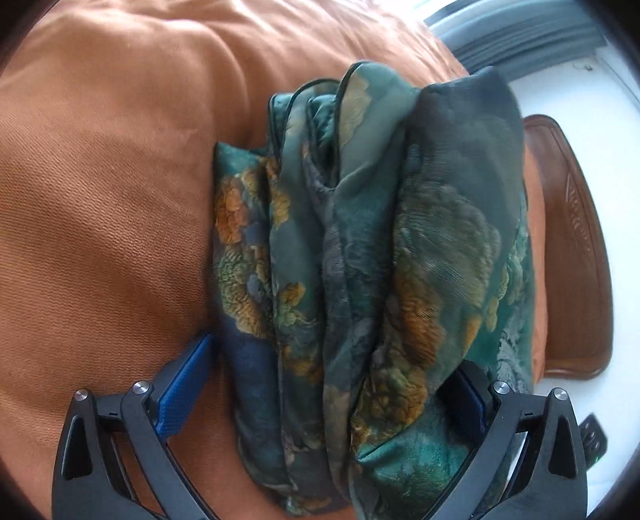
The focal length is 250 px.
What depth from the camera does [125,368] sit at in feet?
0.22

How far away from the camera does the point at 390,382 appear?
68 mm

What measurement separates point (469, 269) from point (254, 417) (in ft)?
0.33

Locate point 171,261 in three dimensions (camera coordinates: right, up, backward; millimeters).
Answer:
(-60, 0, -87)

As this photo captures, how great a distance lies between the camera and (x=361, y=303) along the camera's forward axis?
0.08 metres

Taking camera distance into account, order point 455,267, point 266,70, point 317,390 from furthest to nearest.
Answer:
point 266,70, point 317,390, point 455,267

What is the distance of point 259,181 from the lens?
0.10 m

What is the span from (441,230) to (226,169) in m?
0.09

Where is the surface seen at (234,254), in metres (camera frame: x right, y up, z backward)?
(-0.034, 0.002, -0.095)

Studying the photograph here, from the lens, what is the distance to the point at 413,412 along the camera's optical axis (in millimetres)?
64

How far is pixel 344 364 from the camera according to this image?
7.5 cm

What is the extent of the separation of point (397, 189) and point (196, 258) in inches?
3.25

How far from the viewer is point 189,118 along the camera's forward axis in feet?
0.31

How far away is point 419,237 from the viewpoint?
0.224 feet

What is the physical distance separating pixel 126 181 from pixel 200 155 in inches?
1.47

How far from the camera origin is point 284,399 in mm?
87

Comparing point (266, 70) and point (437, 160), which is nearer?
point (437, 160)

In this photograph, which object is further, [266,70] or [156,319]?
[266,70]

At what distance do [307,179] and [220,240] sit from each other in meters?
0.04

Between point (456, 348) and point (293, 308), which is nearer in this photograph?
point (456, 348)

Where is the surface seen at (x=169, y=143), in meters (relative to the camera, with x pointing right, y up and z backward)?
(-0.067, 0.053, -0.088)

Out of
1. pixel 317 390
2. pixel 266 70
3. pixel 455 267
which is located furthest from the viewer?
pixel 266 70
